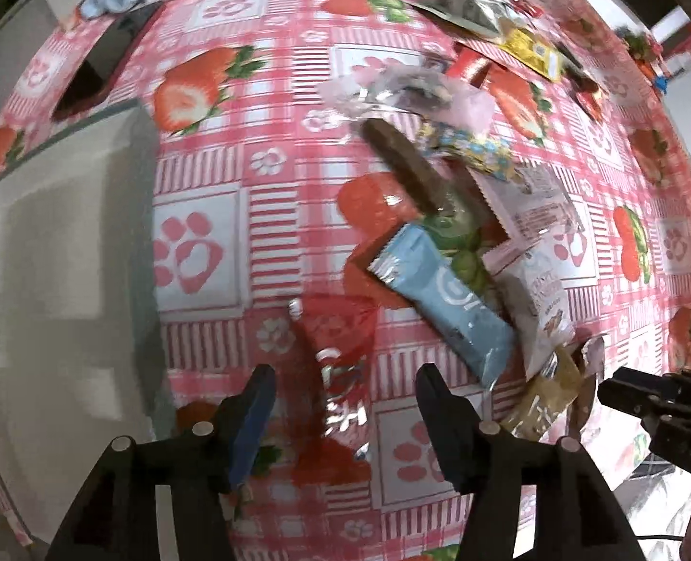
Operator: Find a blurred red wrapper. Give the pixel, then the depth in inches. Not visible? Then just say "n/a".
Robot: [336, 352], 5.7 inches
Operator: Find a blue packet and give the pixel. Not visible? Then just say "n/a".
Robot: [444, 299]
